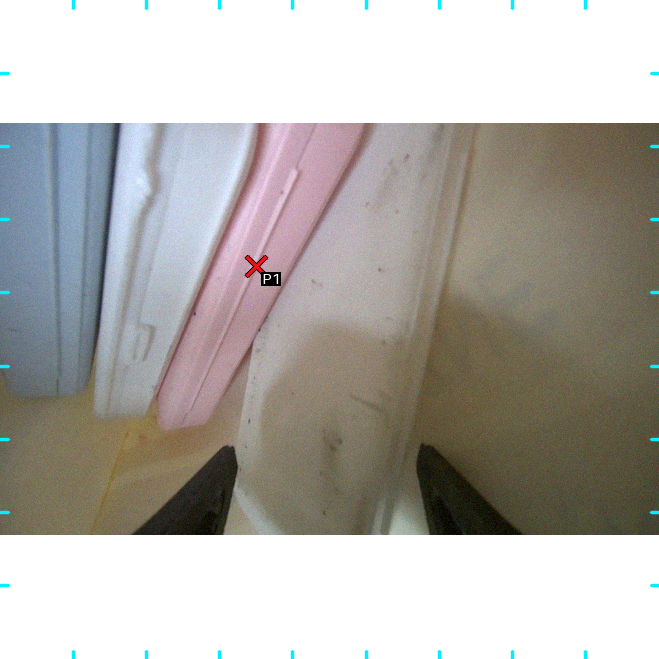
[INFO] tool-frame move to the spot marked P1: left by 3 cm; up by 7 cm; forward by 3 cm
